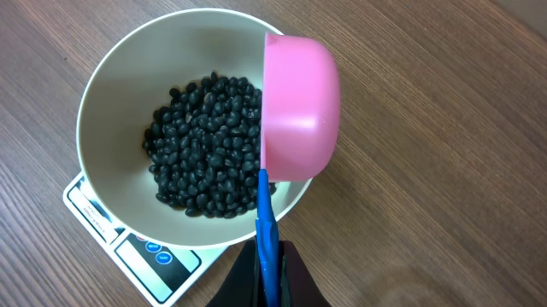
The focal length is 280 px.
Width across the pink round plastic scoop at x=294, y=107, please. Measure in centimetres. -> Close to 3.7 cm.
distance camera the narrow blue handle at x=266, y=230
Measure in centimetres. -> The narrow blue handle at x=266, y=230 sits about 7.9 cm away.
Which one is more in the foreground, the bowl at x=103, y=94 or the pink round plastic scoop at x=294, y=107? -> The pink round plastic scoop is closest.
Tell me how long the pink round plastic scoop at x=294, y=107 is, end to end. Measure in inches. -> It's about 2.8 in long.
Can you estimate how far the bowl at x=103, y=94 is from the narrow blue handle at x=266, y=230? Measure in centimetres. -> I'd say 18.2 cm.
